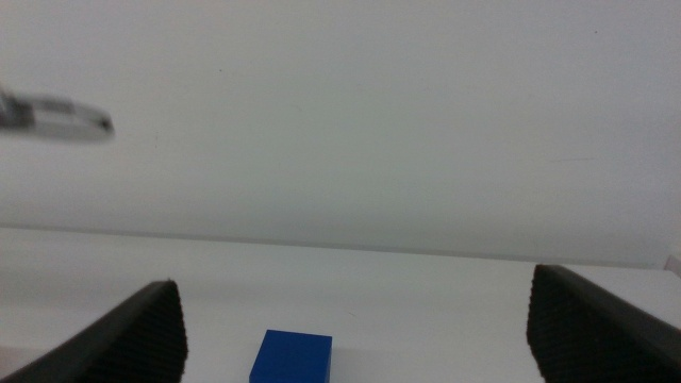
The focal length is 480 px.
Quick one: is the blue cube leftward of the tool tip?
yes
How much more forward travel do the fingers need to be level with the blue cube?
~20 cm
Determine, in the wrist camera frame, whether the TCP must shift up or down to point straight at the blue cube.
down
